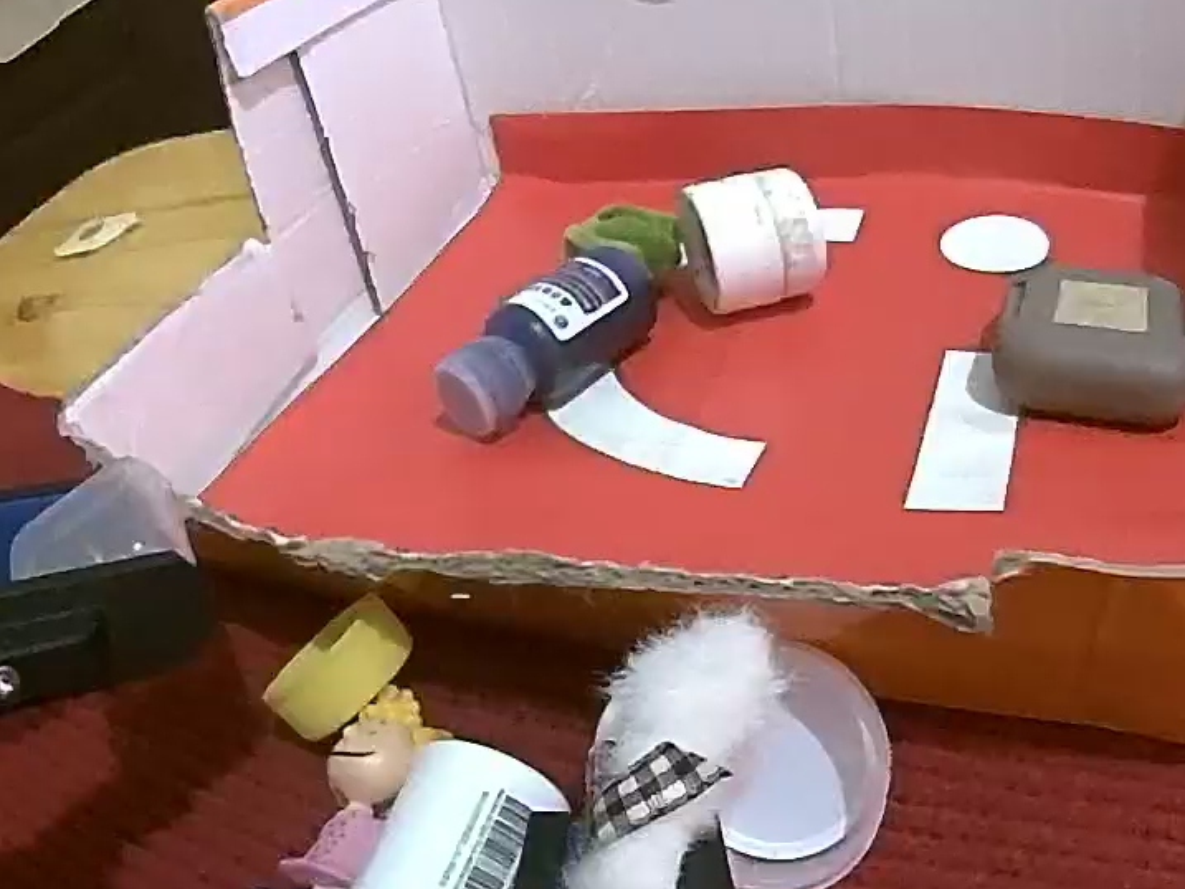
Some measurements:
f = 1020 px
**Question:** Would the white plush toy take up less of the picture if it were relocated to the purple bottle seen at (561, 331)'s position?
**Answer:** yes

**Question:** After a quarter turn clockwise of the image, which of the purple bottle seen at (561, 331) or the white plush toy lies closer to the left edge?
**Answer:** the white plush toy

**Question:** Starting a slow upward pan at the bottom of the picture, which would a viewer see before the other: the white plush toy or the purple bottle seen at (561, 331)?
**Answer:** the white plush toy

